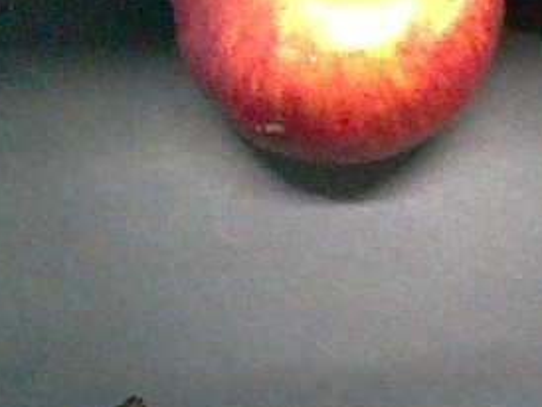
Any idea how far the spot at pixel (266, 137) is from the spot at pixel (182, 253) in inches? Roughly is fine. Number only. -> 2
How far is the spot at pixel (331, 253) from where the picture was taken in inches? Roughly is fine. Number only. -> 9
What's the camera depth reading for the spot at pixel (182, 253) in inches? Roughly is fine. Number only. -> 9
Please tell me the depth of the spot at pixel (313, 295) as seen from the camera. (Unit: inches) Roughly is fine. Number only. -> 9
Does the spot at pixel (307, 277) sit beyond the 4 in mark from the camera? Write 1 for yes and 0 for no. -> 1
Measure the spot at pixel (438, 70) to the spot at pixel (331, 253), straight line. (Unit: inches) Roughly is fine. Number only. -> 3
The spot at pixel (297, 366) and the spot at pixel (307, 277): distance in inches? Roughly is fine. Number only. -> 1
which is deeper the spot at pixel (438, 70) or the spot at pixel (297, 366) -> spot at pixel (297, 366)
